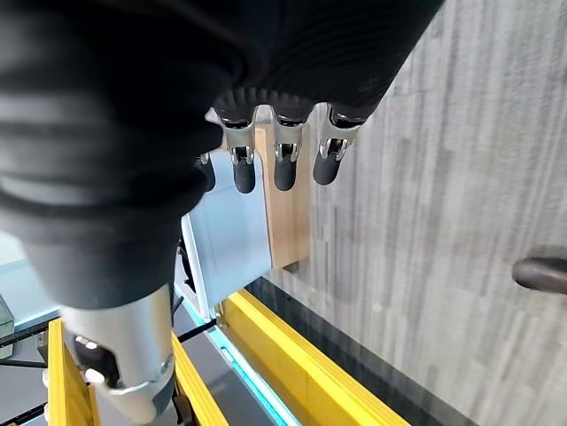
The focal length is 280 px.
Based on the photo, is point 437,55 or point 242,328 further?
point 242,328

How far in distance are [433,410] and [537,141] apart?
27.79 inches

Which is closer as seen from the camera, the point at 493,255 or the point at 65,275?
the point at 65,275

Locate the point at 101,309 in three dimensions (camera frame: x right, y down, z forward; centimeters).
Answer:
(-3.6, 1.8, 6.1)

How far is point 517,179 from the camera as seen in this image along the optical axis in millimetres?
473

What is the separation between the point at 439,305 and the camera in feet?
2.15

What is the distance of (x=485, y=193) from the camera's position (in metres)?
0.52

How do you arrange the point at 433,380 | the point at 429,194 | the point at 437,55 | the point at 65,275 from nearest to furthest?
the point at 65,275
the point at 437,55
the point at 429,194
the point at 433,380

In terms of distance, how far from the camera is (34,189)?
0.158 feet

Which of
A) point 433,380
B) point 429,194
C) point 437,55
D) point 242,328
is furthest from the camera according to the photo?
point 242,328

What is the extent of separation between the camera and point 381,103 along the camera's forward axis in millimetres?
596

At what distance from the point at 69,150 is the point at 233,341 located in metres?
1.50

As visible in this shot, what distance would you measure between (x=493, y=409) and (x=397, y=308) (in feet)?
0.93

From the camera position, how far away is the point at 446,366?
68.9 cm

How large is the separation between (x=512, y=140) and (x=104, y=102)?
2.002 ft

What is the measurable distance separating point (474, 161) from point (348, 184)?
11.25 inches

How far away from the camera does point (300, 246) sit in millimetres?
940

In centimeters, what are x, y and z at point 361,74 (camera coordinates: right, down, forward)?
(2.5, -4.1, 7.5)

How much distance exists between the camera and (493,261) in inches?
21.40

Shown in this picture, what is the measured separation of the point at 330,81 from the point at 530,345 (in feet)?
2.37

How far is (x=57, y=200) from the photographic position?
0.162 ft

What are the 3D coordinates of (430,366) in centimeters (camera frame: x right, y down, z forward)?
(41.5, 35.7, 72.6)

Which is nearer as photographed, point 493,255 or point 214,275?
point 493,255
